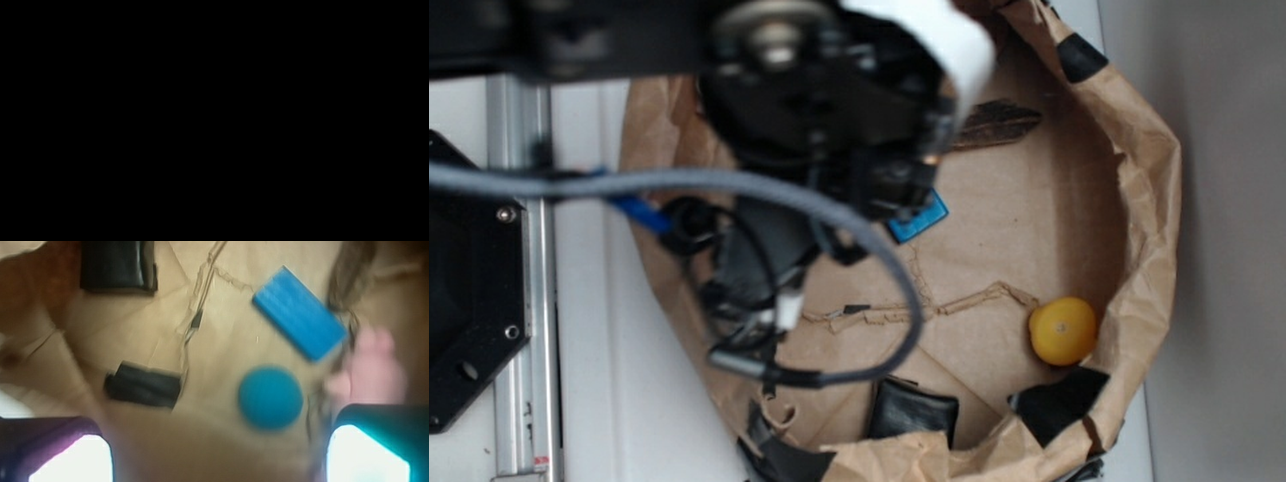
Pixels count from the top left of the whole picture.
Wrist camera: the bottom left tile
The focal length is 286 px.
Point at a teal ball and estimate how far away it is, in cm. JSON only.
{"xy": [269, 397], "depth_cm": 18.5}
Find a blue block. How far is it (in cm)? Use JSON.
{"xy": [299, 313], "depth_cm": 18.8}
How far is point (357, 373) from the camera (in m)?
0.169
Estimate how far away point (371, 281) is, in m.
0.191
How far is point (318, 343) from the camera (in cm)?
18.7
